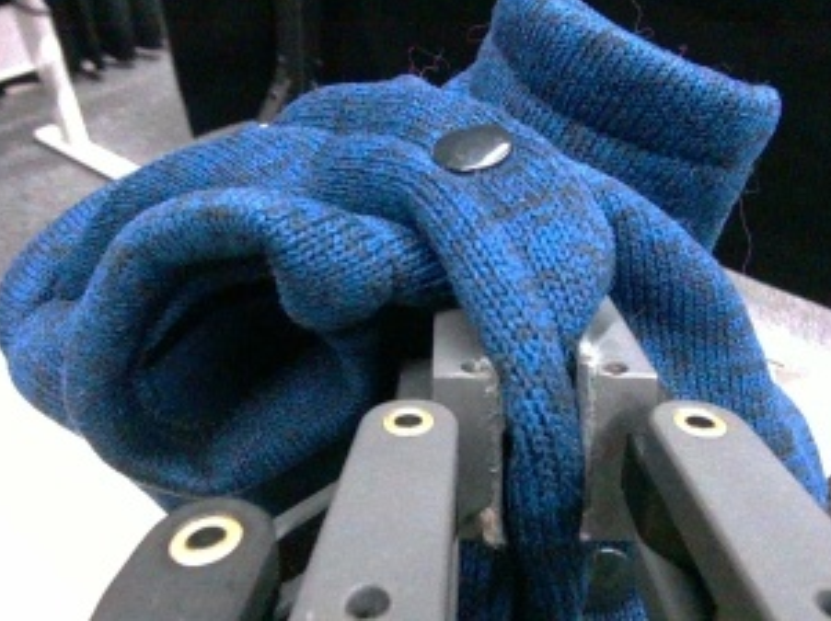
Looking at this picture, how long is the dark button at (473, 150)?

It's about 0.5 in long.

What's the distance to the blue knit at (432, 260) from the camera position?

3.6 in or so.

